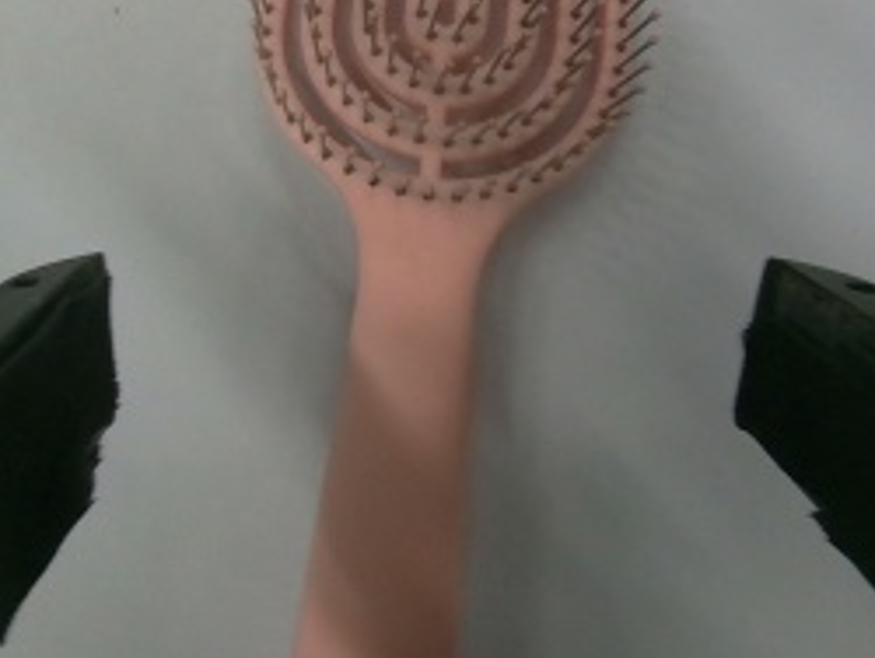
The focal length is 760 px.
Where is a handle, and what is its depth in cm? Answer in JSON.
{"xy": [383, 593], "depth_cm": 12.2}
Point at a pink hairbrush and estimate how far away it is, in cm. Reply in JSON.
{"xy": [456, 12], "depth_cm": 13.9}
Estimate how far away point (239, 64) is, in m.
0.152
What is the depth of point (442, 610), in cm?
12.3
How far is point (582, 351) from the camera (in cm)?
14.7
